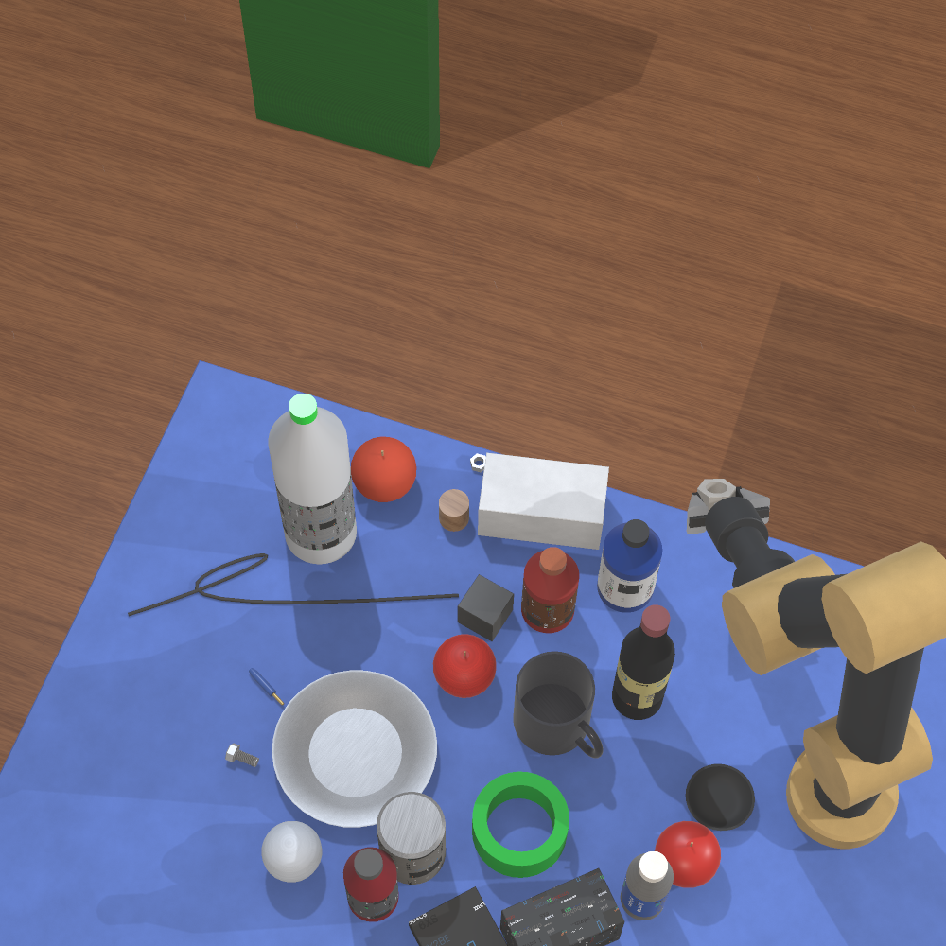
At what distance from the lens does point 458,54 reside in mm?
3572

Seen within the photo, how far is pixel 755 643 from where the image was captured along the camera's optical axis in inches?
75.83

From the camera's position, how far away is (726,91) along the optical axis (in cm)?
353.7

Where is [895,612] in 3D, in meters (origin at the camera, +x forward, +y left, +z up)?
(1.748, -0.391, -0.129)

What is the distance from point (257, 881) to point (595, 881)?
1.245 ft

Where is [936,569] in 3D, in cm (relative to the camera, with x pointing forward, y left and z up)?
(176.5, -43.3, -9.0)

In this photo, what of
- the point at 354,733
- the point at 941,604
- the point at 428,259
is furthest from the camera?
the point at 428,259

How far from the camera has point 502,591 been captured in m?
2.220

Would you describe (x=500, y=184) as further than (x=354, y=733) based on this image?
Yes

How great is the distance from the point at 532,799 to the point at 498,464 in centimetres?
40.3

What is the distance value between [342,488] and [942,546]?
132.7cm

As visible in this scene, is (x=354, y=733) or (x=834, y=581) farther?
(x=354, y=733)

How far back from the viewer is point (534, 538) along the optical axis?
229.5cm

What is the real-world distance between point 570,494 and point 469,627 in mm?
199

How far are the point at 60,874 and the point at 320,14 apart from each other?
1627mm

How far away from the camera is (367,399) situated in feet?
10.571

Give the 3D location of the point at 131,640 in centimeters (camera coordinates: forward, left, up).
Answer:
(223.9, 40.5, -19.9)

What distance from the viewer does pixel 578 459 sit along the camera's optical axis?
10.409 feet

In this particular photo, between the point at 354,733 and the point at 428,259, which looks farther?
the point at 428,259

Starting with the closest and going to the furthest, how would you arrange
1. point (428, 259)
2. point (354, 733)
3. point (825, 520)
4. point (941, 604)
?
point (941, 604)
point (354, 733)
point (825, 520)
point (428, 259)

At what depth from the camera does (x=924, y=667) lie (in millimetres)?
2233

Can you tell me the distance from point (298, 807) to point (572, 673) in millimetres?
346

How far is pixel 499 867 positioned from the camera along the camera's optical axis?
2.095 m
